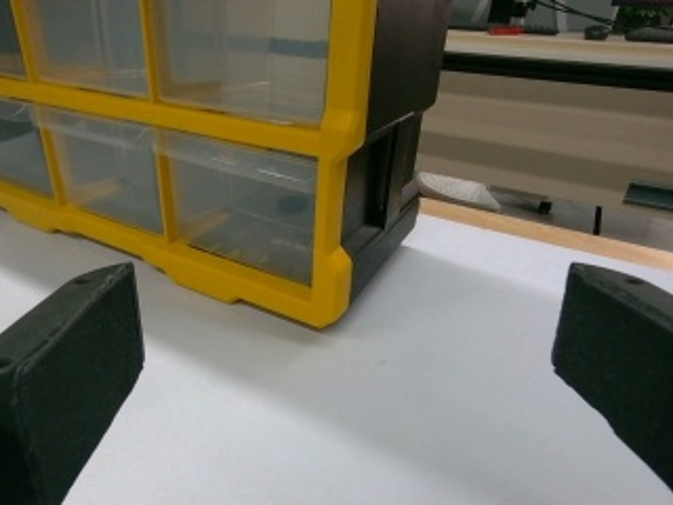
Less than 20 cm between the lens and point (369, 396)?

no

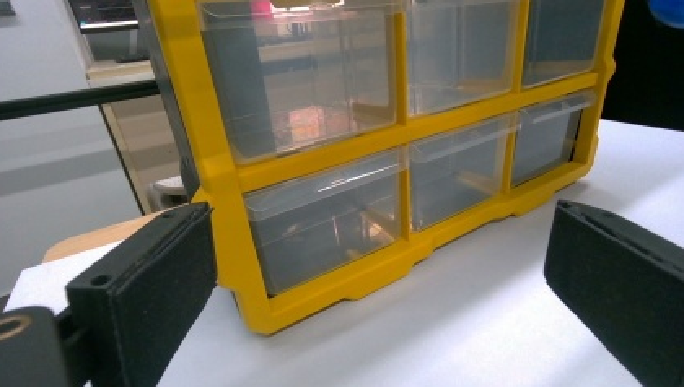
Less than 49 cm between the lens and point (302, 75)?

yes

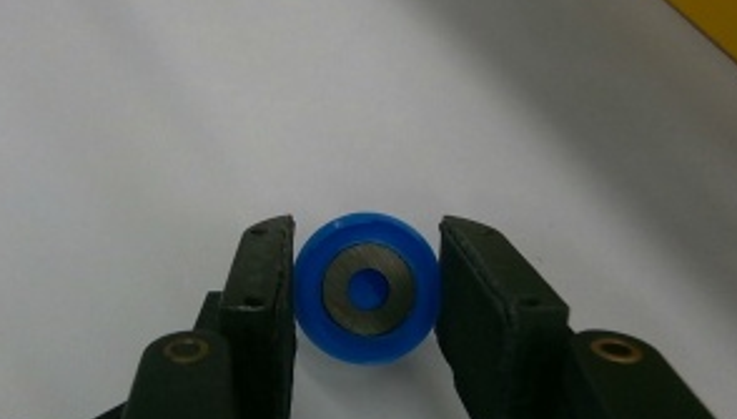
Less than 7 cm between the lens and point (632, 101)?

no

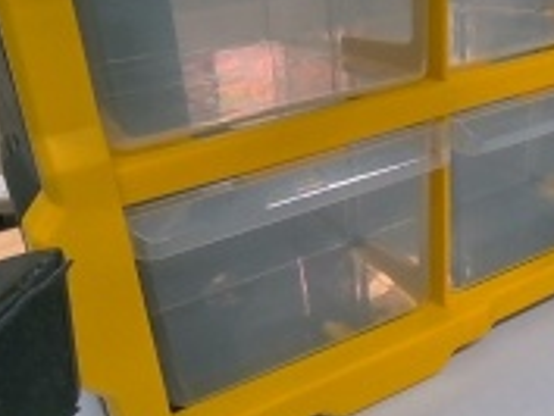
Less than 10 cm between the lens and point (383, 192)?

no

